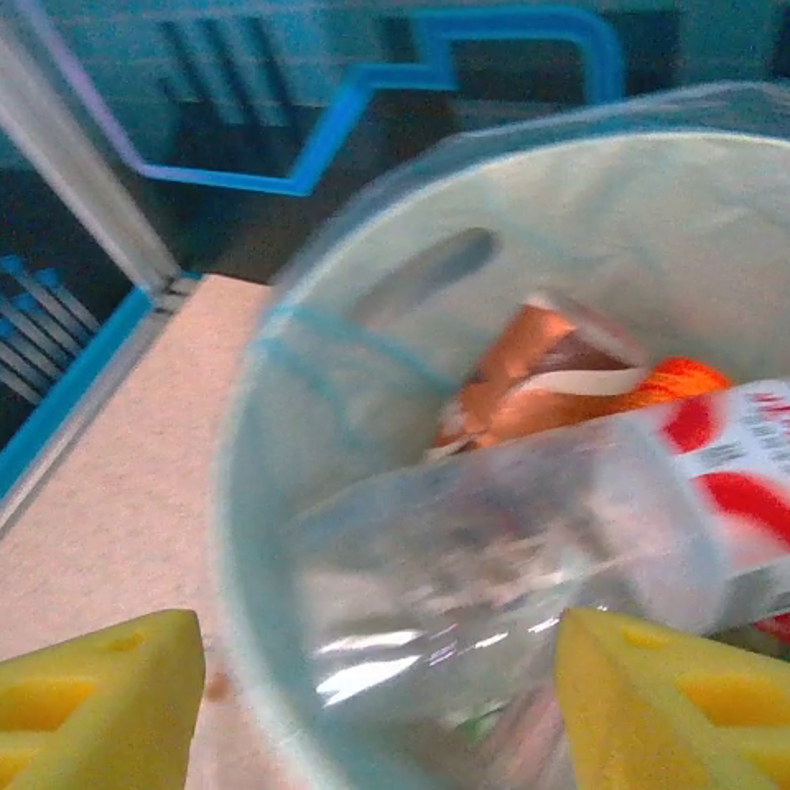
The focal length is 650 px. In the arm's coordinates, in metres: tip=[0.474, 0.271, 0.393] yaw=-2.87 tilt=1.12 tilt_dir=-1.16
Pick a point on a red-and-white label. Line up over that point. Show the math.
Red-and-white label: pixel (780, 484)
Where the gripper would land: (465, 735)
Error right in the picture ≈ 0.088 m
Error up in the picture ≈ 0.055 m
Picture right, in the arm's axes = (cos(yaw), sin(yaw)) = (cos(-2.87), sin(-2.87)) = (-0.963, -0.268)
Picture up, in the arm's axes = (-sin(yaw), cos(yaw)) = (0.268, -0.963)
Move = error right × picture right + error up × picture up = 0.088 × (-0.963, -0.268) + 0.055 × (0.268, -0.963) = (-0.070, -0.077) m
New position = tip + move = (0.474, 0.271) + (-0.070, -0.077) = (0.404, 0.194) m
Length of the move = √((-0.070)² + (-0.077)²) = 0.104 m
Lined up to begin with (within 0.02 m)? 0.104 ≥ 0.02, so no
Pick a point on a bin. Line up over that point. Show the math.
Bin: pixel (718, 214)
Where the gripper would land: (465, 735)
Error right in the picture ≈ 0.118 m
Error up in the picture ≈ 0.191 m
Picture right, in the arm's axes = (cos(yaw), sin(yaw)) = (cos(-2.87), sin(-2.87)) = (-0.963, -0.268)
Picture up, in the arm's axes = (-sin(yaw), cos(yaw)) = (0.268, -0.963)
Move = error right × picture right + error up × picture up = 0.118 × (-0.963, -0.268) + 0.191 × (0.268, -0.963) = (-0.062, -0.216) m
New position = tip + move = (0.474, 0.271) + (-0.062, -0.216) = (0.412, 0.055) m
Length of the move = √((-0.062)² + (-0.216)²) = 0.225 m
Lined up to begin with (within 0.02 m)? 0.225 ≥ 0.02, so no
